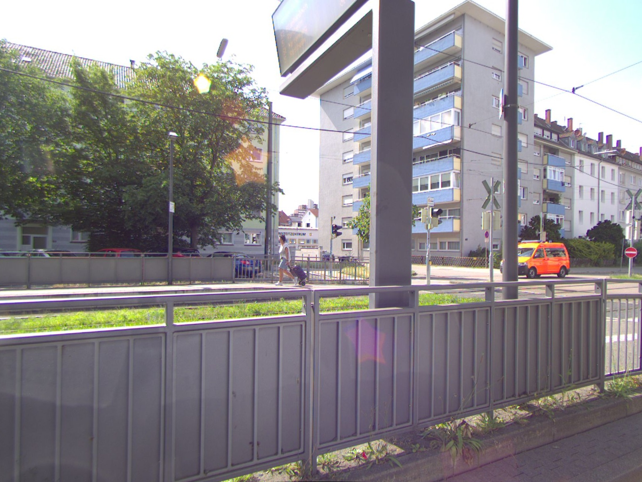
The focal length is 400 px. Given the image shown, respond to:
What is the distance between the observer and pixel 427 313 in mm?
8458

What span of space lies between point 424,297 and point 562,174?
49006mm

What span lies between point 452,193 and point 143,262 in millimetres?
29894

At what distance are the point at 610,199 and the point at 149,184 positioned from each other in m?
63.4

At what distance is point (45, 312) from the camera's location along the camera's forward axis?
809 centimetres

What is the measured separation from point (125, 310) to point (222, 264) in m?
4.88

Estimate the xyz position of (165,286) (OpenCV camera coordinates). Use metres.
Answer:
(-4.14, 1.15, 10.49)

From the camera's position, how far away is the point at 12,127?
18.6 metres

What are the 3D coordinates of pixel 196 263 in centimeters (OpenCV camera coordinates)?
(-410, 72, 1297)

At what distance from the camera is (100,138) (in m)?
20.4

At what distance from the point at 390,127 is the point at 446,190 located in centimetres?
3545

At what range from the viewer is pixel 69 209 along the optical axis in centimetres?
1947

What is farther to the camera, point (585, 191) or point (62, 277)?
point (585, 191)

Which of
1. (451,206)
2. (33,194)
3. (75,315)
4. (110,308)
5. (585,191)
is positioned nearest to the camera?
(75,315)

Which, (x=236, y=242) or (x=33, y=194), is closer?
(x=33, y=194)

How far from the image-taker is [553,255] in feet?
81.6

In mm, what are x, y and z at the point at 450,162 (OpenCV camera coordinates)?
(11668, -6836, 35744)

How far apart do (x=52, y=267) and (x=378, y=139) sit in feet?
38.5

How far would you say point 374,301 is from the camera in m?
10.7

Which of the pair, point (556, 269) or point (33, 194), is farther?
point (556, 269)

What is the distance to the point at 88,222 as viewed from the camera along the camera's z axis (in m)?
21.8

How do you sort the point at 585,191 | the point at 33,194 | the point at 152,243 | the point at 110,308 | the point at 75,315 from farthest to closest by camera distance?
the point at 585,191 → the point at 152,243 → the point at 33,194 → the point at 110,308 → the point at 75,315

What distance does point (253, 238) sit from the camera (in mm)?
45170
